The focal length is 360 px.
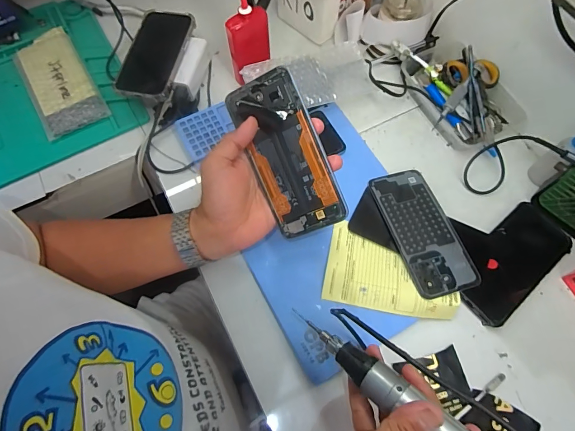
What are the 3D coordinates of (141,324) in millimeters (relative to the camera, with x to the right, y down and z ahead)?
(-148, 110, 362)

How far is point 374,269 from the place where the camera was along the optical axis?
0.422 metres

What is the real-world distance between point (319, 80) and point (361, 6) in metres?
0.130

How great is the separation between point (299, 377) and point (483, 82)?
0.453m

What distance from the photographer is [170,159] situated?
48.8 cm

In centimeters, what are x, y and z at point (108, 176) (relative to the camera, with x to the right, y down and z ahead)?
(-25.1, -5.5, 50.1)

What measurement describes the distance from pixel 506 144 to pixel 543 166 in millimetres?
55

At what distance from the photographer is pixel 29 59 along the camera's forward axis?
538mm

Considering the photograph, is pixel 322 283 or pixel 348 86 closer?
pixel 322 283

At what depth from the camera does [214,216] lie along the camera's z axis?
35.2cm

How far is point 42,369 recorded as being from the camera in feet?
0.802

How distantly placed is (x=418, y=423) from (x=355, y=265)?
0.635 feet

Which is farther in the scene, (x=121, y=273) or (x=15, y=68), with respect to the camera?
(x=15, y=68)

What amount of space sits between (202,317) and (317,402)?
0.873 feet

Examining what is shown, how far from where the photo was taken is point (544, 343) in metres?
0.411

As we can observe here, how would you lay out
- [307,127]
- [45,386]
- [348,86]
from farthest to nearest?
[348,86] > [307,127] > [45,386]

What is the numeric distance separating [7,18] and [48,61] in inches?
4.17

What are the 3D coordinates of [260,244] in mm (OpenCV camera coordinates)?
(-34, 36, 442)

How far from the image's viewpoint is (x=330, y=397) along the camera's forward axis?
1.248 feet

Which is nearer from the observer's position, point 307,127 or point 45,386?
point 45,386

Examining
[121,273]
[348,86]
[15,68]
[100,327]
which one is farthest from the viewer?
[15,68]

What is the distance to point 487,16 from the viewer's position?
493mm

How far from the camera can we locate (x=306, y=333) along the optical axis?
0.400 meters
